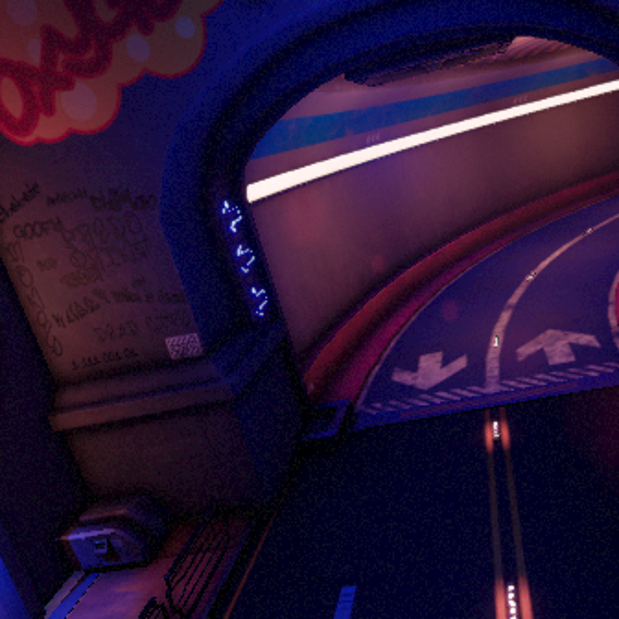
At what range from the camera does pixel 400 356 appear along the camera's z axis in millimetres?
24868

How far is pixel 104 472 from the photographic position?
58.4 ft

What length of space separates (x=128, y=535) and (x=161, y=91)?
1087 cm

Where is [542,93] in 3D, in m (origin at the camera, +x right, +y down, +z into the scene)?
(17.57, -16.27, 41.23)

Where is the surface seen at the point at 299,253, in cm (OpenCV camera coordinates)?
(-22, -239, 2496)

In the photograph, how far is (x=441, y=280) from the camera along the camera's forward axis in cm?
3354

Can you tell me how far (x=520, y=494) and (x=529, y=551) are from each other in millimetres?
1968

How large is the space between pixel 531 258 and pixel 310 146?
15.4 meters

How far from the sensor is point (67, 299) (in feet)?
55.0

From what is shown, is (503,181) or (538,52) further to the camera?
(503,181)

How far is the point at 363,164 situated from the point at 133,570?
2174 centimetres

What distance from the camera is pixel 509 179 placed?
135 ft

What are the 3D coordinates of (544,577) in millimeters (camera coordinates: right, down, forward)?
(4780, 5393, 11470)

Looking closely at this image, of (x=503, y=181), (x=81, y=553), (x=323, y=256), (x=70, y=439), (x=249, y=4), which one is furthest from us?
(x=503, y=181)

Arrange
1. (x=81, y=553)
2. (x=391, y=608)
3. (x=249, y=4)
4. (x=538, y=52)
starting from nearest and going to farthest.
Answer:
(x=391, y=608) < (x=249, y=4) < (x=81, y=553) < (x=538, y=52)

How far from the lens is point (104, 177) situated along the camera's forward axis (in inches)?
605

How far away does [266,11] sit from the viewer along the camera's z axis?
42.8 ft

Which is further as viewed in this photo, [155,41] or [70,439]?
[70,439]

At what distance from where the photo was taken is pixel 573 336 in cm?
2142

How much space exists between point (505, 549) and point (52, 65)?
15108 mm

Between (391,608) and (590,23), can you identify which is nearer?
(391,608)

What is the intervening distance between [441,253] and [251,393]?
21994 millimetres

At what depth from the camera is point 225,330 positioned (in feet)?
57.0
